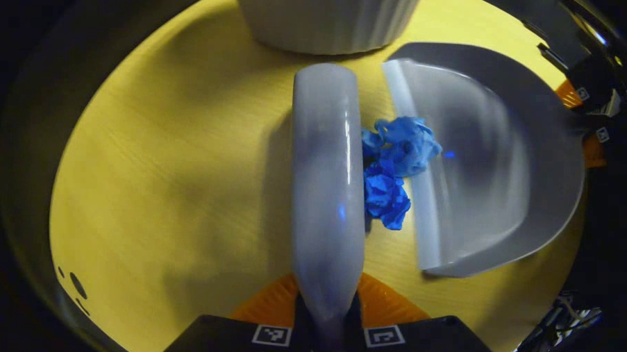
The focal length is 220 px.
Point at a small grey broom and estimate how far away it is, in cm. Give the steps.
Position in the image: (327, 180)
Endpoints: (291, 240), (364, 240)
Size in the image = 364 - 291 = 73 px
Actual size ≈ 3.6 cm
Depth = focal length * actual size / size in the image = 220 * 3.6 / 73 = 10.8 cm
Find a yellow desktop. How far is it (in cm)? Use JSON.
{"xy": [164, 194], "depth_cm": 15.5}
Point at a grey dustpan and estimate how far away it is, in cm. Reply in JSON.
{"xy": [490, 166], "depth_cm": 16.3}
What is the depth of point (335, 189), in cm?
10.8
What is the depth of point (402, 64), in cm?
19.2
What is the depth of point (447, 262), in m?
0.145
